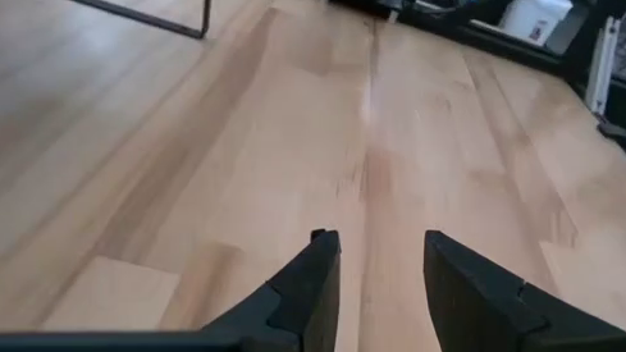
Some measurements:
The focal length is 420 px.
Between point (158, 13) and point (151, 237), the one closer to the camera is point (151, 237).
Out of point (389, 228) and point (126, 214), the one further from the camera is point (389, 228).
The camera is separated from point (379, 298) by 23 cm.
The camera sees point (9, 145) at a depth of 25 cm.
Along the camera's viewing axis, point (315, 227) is 26 cm out.
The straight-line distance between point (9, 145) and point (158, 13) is 24 cm.
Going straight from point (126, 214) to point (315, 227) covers 11 cm.
